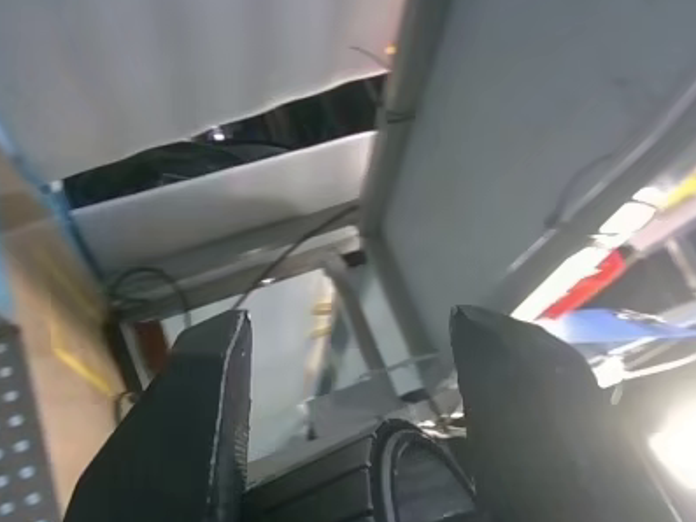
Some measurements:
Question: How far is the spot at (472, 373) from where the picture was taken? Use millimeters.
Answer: Maybe 96mm.

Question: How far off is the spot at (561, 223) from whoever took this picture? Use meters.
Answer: About 0.546m from the camera.

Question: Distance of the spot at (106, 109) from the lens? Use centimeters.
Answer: Somewhere near 67.6cm.

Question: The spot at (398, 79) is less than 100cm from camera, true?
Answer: Yes.

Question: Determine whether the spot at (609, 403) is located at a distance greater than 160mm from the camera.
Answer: No.

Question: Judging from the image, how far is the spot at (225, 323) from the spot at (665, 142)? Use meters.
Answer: My estimate is 0.401m.

